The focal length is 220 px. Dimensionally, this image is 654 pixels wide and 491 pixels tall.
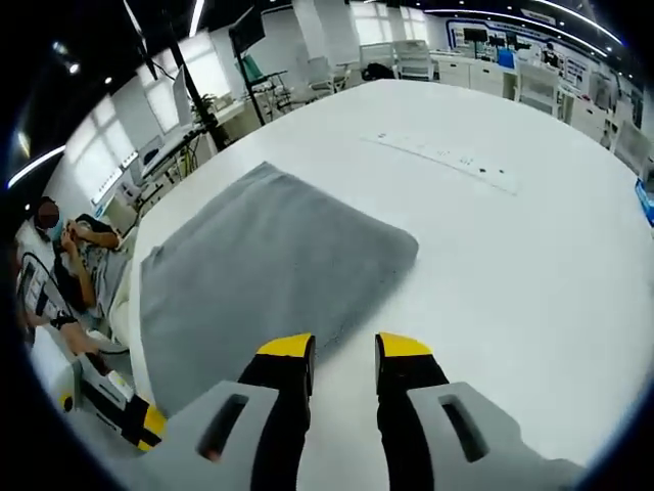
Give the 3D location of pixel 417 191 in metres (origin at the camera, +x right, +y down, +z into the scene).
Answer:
(0.101, -0.060, 0.252)

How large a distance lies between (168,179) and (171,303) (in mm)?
4002

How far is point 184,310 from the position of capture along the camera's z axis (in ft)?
0.72

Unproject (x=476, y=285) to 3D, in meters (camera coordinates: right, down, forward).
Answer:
(0.123, 0.040, 0.158)

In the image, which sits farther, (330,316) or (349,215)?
(349,215)

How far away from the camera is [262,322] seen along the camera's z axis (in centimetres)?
18.8

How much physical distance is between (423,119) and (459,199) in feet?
0.94

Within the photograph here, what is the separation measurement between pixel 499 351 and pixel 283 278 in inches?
8.40

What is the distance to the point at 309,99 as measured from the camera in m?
2.50

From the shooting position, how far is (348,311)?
0.582ft

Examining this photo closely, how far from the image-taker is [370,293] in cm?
18.3

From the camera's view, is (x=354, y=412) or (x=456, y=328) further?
(x=456, y=328)

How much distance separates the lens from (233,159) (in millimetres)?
516

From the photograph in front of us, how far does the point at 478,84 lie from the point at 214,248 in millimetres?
2753

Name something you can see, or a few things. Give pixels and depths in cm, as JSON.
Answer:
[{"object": "towel", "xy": [255, 266], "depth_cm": 23.7}]

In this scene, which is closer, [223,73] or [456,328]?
[456,328]

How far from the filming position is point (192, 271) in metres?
0.26

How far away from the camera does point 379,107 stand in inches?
19.79
